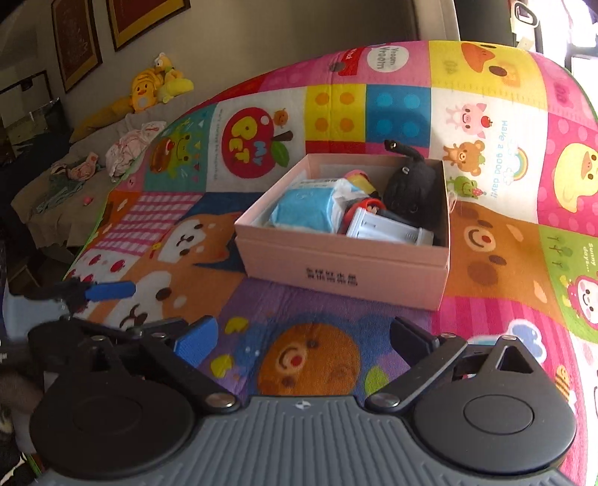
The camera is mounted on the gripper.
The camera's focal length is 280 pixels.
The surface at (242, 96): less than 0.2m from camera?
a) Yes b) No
b
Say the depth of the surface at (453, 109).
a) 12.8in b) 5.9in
a
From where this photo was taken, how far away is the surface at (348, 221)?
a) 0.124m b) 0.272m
b
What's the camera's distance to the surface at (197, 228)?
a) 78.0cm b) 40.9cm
b
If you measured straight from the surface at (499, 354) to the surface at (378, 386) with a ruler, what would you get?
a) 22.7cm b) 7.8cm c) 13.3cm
c
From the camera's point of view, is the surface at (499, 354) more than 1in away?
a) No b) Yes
b
